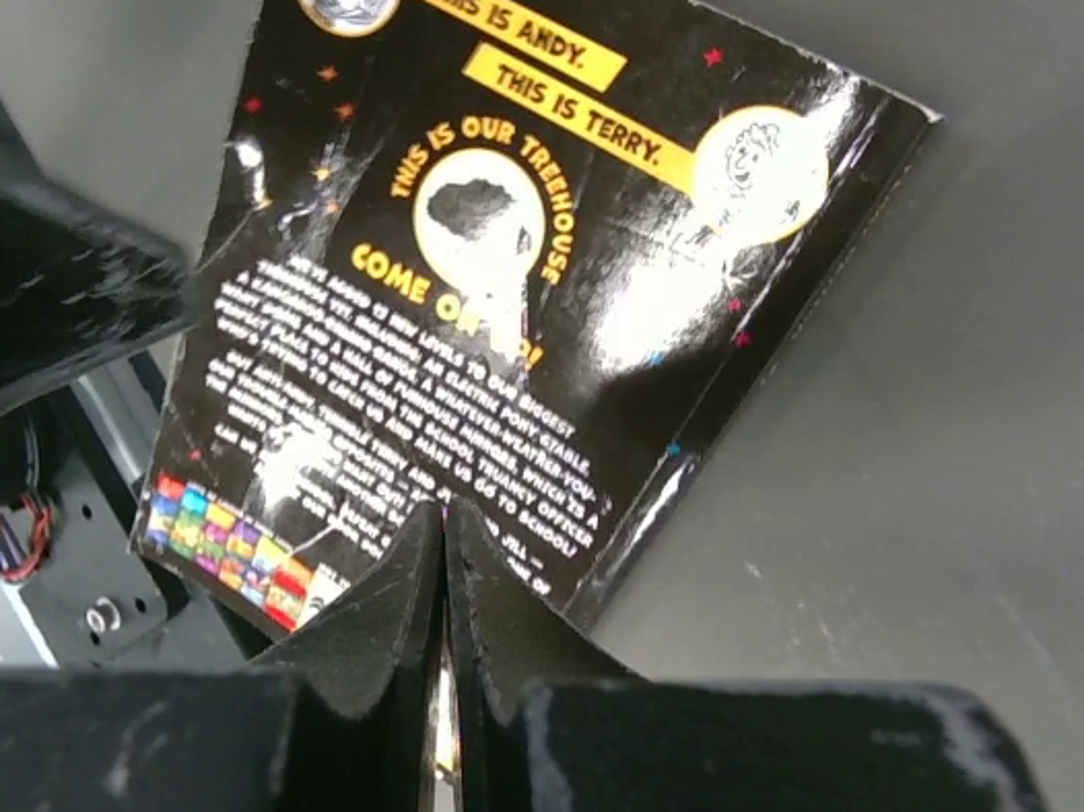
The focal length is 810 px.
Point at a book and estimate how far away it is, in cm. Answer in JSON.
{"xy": [536, 200], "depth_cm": 16.1}
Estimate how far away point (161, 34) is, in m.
0.23
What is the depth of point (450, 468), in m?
0.19
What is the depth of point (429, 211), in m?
0.17
